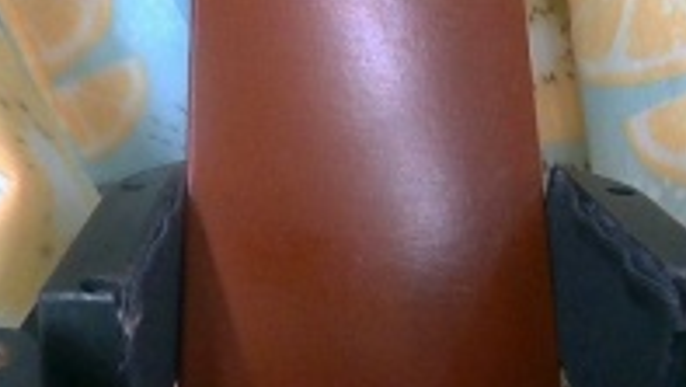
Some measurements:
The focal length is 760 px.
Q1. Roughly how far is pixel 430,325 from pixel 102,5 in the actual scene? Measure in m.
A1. That's roughly 0.123 m.

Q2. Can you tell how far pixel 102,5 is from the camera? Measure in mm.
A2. Pixel 102,5 sits about 172 mm away.

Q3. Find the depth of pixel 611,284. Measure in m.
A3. 0.080 m from the camera.

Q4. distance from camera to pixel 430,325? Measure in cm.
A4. Depth: 8.7 cm.

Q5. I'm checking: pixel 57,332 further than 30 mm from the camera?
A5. yes

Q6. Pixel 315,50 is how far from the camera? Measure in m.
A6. Close to 0.097 m.

